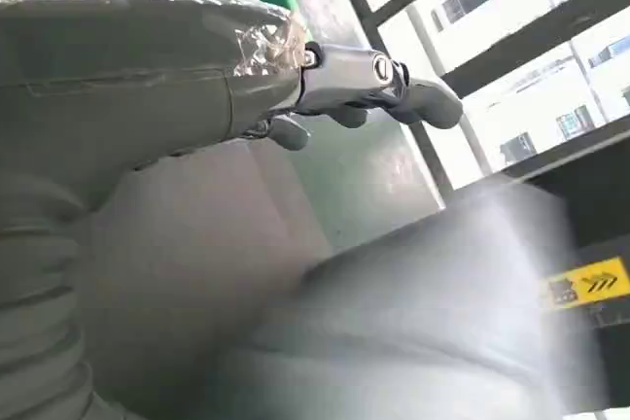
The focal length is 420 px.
**Question:** What does the yellow label measure across? Answer in centimetres.
**Answer:** The physical width of the yellow label comes out to 2.1 cm.

